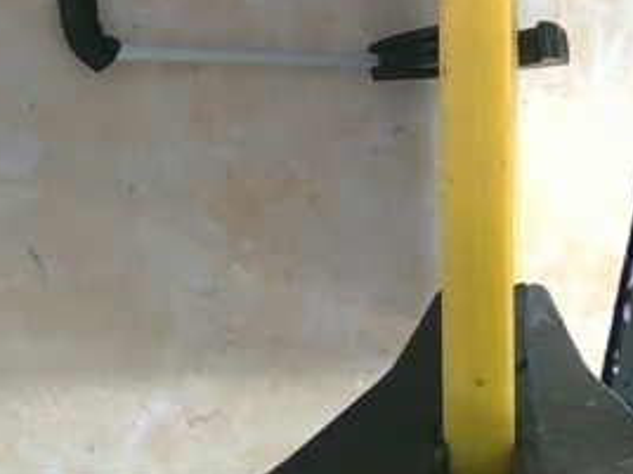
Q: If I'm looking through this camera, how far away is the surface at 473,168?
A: 0.087 m
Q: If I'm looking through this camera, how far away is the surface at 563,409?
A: 0.096 m
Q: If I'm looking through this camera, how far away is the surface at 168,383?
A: 0.324 m
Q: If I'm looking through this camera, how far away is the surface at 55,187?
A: 0.305 m
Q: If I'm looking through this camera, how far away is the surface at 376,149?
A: 0.356 m
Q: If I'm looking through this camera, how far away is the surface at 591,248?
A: 0.409 m
